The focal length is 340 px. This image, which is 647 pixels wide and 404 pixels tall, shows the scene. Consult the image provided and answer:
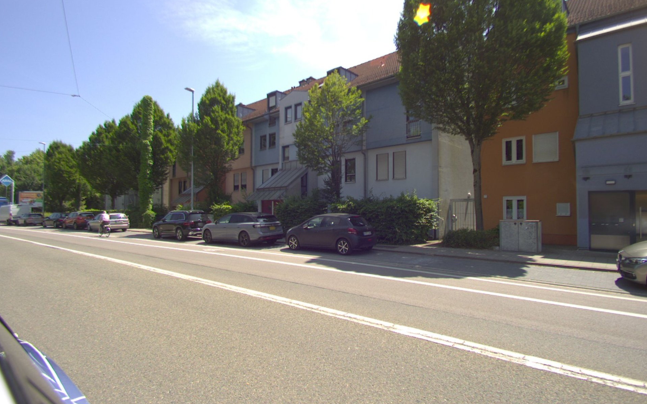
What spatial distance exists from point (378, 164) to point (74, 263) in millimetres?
15230

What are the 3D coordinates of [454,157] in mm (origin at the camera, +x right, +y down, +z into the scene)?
(7358, -2442, 19084)

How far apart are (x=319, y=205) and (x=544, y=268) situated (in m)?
11.1

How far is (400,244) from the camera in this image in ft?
47.5

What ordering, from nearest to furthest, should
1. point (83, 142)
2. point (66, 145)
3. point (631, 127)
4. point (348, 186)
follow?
point (631, 127) → point (348, 186) → point (83, 142) → point (66, 145)

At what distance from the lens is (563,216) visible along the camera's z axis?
14.6 m

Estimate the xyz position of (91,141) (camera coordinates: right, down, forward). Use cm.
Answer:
(-2370, -598, 3425)

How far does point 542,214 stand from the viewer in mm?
15146

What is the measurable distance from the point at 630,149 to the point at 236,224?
15.3 metres

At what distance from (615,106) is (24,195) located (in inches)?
3274

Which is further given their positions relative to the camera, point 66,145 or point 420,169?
point 66,145

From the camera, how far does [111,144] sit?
3073 centimetres

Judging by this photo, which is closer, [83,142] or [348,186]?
[348,186]

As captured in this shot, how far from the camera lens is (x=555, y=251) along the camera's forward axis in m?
12.2

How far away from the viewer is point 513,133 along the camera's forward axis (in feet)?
52.4

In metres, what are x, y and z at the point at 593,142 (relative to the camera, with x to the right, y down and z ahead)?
(9.49, -2.03, 12.00)

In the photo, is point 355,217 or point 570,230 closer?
point 355,217

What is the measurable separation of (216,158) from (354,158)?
10623 mm

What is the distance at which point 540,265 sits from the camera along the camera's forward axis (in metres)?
9.76

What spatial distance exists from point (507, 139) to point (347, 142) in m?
7.76

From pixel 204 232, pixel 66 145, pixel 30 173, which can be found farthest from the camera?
pixel 30 173

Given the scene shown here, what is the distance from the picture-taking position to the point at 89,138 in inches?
1371

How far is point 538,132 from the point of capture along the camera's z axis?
50.1 ft
